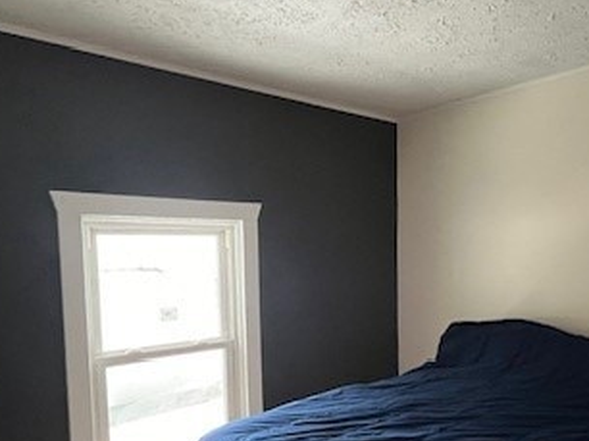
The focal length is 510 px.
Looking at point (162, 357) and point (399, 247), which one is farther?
point (399, 247)

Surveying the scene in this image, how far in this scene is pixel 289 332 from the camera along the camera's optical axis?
315cm

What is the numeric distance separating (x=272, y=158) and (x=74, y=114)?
110 centimetres

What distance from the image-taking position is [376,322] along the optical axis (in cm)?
358

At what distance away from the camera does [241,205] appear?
2982 mm

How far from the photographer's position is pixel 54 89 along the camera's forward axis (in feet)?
8.14

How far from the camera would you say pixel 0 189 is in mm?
2307

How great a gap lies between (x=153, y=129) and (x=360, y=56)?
3.64 feet

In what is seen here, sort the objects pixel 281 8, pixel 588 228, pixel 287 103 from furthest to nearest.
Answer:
1. pixel 287 103
2. pixel 588 228
3. pixel 281 8

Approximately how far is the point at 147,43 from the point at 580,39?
202cm

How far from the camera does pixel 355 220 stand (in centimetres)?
352

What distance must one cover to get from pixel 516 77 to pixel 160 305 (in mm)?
2385

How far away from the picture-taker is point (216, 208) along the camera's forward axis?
289 cm

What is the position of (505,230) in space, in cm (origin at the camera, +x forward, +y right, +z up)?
(309, 133, -7)

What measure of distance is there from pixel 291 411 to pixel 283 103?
193cm

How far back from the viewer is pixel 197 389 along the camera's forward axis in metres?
2.92

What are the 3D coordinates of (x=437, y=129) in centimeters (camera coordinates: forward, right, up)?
(353, 101, 60)

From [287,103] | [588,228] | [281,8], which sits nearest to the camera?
[281,8]

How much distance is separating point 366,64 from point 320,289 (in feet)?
4.58

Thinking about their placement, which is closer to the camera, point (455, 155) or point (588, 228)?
point (588, 228)

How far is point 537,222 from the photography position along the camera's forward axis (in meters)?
2.92

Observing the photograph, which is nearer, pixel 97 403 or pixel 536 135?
pixel 97 403

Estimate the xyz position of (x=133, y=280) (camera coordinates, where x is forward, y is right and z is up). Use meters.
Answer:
(2.73, -0.82, -0.33)
